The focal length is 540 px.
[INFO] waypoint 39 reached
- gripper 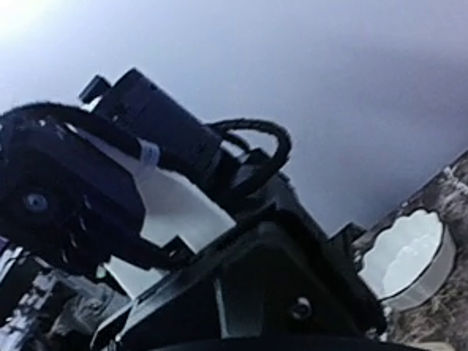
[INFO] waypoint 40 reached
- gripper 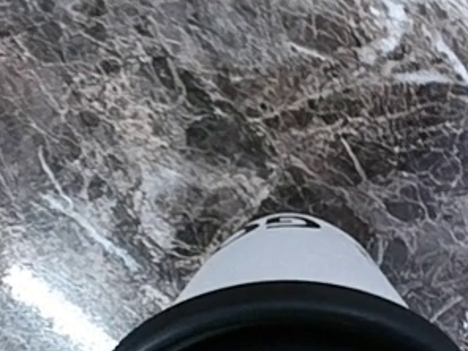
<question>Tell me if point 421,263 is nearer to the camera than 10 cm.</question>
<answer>No.</answer>
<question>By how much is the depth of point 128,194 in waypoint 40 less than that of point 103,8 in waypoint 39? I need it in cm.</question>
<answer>56.2 cm.</answer>
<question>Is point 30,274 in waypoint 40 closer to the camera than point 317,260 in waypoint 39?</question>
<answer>No.</answer>
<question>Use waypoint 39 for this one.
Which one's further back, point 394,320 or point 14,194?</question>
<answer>Point 394,320.</answer>
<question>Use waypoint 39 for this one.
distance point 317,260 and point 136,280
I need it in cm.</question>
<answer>6.7 cm.</answer>
